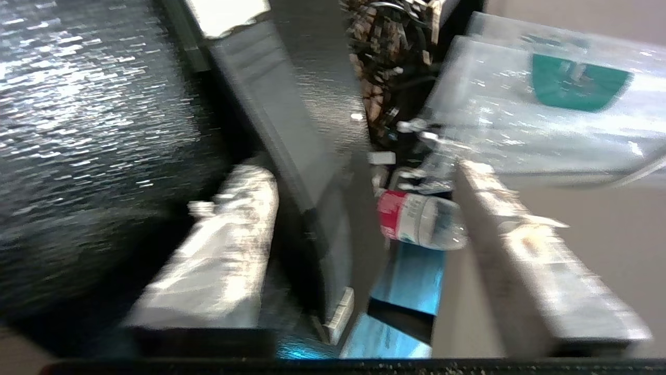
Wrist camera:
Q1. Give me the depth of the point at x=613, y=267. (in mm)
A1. 415 mm

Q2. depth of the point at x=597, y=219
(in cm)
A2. 42.4 cm

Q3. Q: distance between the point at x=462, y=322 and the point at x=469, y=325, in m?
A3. 0.011 m

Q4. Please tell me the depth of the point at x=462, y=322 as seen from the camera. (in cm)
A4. 52.1 cm

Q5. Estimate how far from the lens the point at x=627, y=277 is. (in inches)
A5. 16.1 in

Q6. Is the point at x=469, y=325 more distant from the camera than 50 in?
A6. no

